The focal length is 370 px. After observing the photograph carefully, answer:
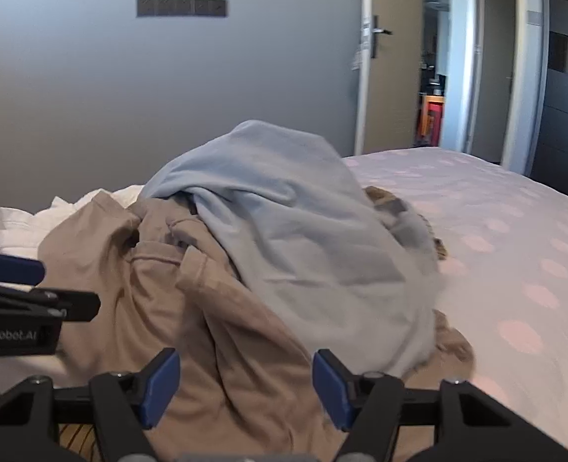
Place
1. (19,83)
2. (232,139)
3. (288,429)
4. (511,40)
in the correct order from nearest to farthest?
(288,429)
(232,139)
(19,83)
(511,40)

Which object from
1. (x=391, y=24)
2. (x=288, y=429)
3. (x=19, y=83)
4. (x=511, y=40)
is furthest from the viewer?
(x=511, y=40)

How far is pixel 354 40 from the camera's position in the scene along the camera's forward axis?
1.904 m

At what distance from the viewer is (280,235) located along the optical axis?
13.31 inches

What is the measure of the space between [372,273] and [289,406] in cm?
15.9

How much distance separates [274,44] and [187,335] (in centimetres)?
174.6

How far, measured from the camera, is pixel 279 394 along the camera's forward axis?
10.35 inches

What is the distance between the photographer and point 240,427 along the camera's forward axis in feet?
0.840

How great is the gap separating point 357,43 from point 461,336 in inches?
77.46

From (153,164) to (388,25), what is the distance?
156.9 cm

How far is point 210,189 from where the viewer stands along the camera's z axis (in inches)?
13.86

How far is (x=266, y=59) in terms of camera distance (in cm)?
170.9

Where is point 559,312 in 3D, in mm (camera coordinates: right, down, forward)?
(446, 116, 463)

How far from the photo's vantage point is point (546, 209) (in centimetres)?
90.3

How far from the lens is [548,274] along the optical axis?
1.860ft

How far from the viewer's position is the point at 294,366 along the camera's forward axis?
0.273 m

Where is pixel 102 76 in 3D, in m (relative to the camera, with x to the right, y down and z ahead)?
(-0.741, -0.671, 1.330)

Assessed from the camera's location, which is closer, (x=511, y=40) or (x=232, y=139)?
(x=232, y=139)

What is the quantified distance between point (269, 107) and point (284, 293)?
1661 mm

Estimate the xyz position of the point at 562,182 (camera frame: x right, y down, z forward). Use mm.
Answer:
(1721, -340, 1801)

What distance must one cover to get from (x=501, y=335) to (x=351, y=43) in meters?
1.910

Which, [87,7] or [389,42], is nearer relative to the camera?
[87,7]

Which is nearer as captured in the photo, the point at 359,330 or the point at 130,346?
the point at 130,346
